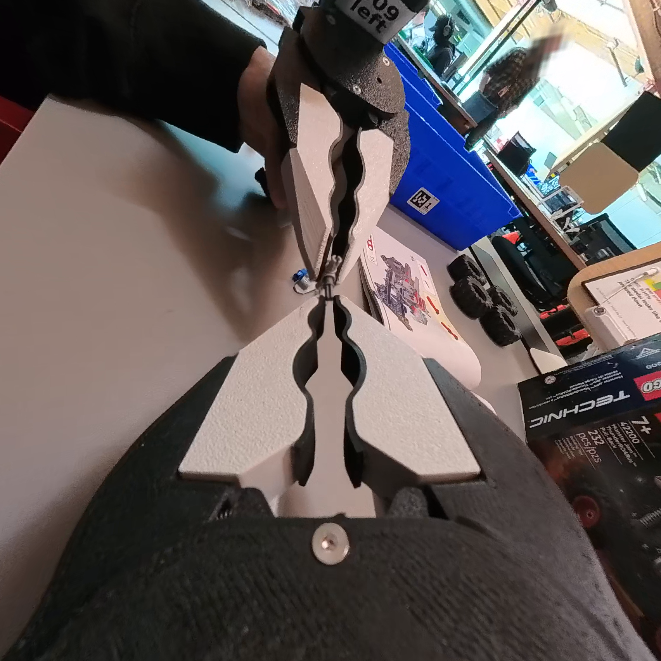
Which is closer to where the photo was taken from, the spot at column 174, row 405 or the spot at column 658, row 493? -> spot at column 174, row 405
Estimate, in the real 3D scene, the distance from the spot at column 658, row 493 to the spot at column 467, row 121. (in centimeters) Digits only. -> 380.2
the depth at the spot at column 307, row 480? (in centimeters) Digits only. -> 15.6
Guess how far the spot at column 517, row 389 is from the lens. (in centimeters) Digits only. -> 38.1
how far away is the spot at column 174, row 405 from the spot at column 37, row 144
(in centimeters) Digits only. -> 18.5
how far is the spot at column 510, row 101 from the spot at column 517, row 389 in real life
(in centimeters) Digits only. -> 273.5
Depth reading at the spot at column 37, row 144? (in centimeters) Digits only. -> 16.3
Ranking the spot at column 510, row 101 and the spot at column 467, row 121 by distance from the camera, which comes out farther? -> spot at column 467, row 121
